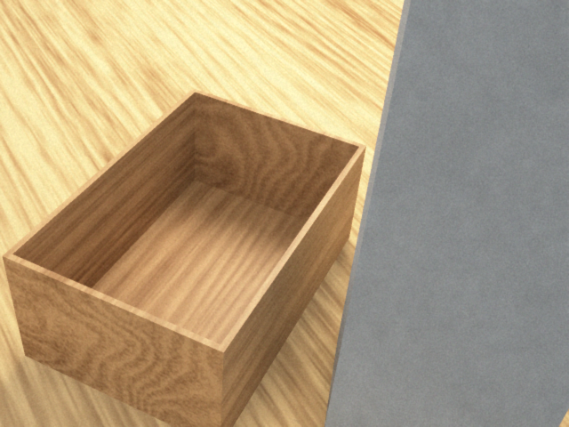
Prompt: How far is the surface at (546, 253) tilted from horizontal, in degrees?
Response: Roughly 90°

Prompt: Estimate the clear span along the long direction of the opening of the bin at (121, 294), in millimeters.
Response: Roughly 153 mm

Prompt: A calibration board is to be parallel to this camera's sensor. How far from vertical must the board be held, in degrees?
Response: Roughly 41°

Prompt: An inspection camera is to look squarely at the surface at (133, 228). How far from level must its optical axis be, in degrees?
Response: Roughly 0°

